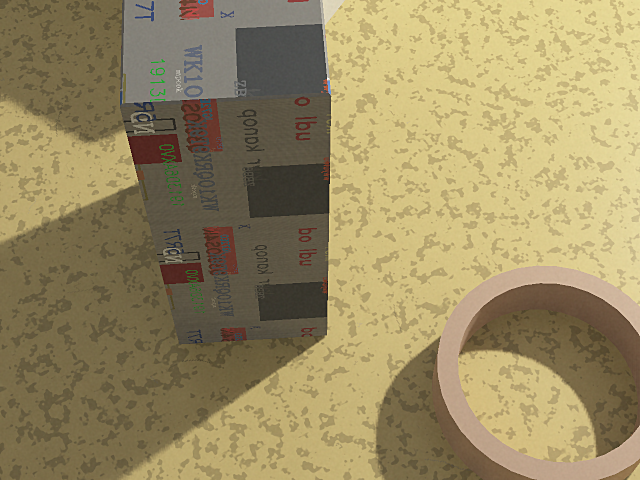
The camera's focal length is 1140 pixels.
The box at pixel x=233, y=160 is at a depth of 0.361 m.
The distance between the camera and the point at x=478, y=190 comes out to 0.515 m.
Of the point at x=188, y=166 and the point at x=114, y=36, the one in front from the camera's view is the point at x=188, y=166.
